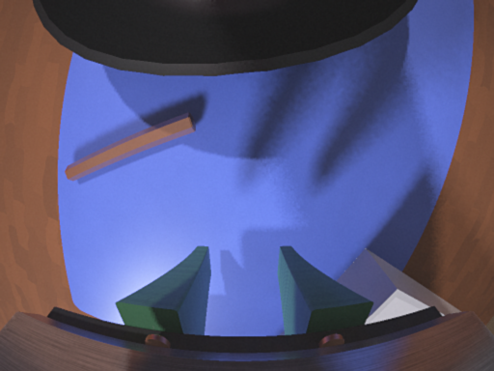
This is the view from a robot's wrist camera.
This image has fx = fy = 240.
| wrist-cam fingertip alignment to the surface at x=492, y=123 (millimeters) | 158 right and 64 up |
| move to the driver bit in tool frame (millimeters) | 45 left, 43 up and 14 forward |
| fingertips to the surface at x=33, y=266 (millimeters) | 160 |
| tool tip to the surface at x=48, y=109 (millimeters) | 121 |
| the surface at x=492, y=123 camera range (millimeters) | 92 |
